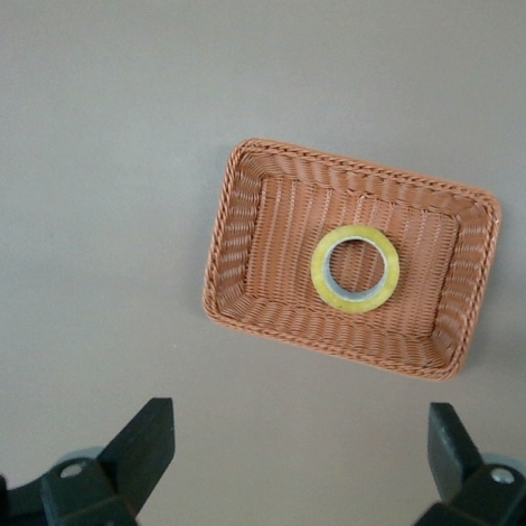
### At the same distance, could all of the tape be captured in a frame sized to just contain the brown basket at column 287, row 193?
a. yes b. no
a

### If someone wrote a minus sign in front of their answer for the length of the tape minus the length of the brown basket at column 287, row 193, did they err?
a. yes b. no
b

